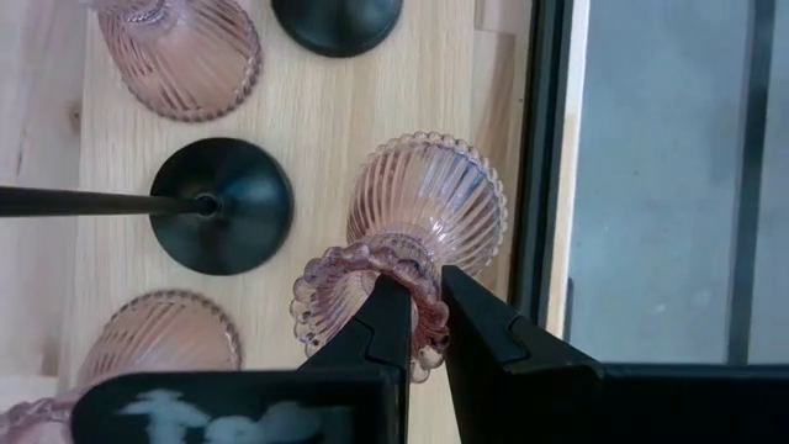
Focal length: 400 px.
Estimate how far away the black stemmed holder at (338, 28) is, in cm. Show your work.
True size ≈ 5.5 cm
Opposite edges: (284, 28), (392, 28)
Size in pixels = 392 - 284 = 108 px
Depth = focal length * true size / size in pixels = 400 * 5.5 / 108 = 20.4 cm
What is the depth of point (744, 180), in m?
1.251
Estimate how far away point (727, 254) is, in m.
1.243
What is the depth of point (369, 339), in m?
0.067
